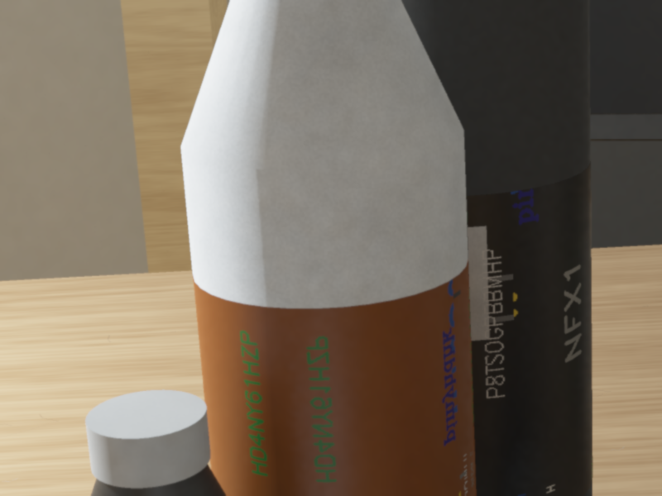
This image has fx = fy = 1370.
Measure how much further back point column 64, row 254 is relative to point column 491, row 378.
Approximately 262.7 centimeters.

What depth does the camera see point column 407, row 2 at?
Approximately 40.8 centimeters.

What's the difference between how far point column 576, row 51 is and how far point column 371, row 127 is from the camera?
Approximately 9.1 centimeters.

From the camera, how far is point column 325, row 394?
Approximately 35.0 centimeters.

